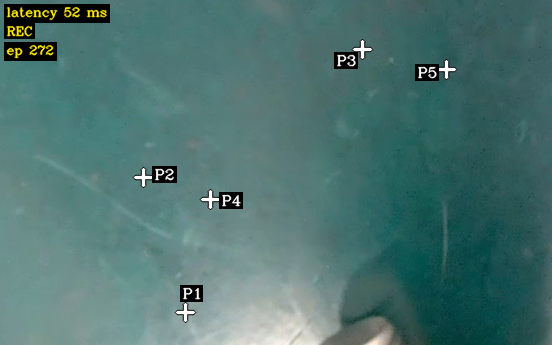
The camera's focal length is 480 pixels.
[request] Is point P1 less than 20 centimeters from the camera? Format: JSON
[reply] {"answer": true}
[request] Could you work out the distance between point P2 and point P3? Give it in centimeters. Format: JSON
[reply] {"answer_cm": 4.6}
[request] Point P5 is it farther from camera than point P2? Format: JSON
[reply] {"answer": false}
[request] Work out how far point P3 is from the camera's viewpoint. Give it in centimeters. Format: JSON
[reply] {"answer_cm": 8.2}
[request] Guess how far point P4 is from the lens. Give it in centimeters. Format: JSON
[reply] {"answer_cm": 9.7}
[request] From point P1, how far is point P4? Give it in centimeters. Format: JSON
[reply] {"answer_cm": 2.3}
